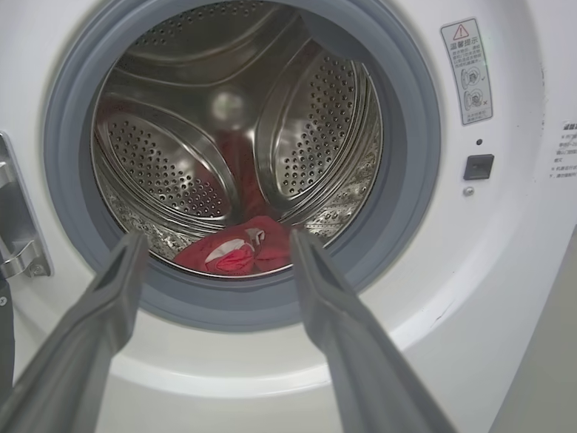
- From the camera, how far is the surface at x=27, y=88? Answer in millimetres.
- It's roughly 254 millimetres from the lens.
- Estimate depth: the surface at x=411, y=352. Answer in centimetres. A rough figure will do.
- Its depth is about 41 centimetres.
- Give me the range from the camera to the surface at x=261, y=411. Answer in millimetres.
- Approximately 426 millimetres.
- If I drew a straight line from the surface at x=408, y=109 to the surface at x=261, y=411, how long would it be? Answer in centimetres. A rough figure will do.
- About 36 centimetres.
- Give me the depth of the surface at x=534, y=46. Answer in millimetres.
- Roughly 289 millimetres.
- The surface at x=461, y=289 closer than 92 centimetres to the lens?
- yes
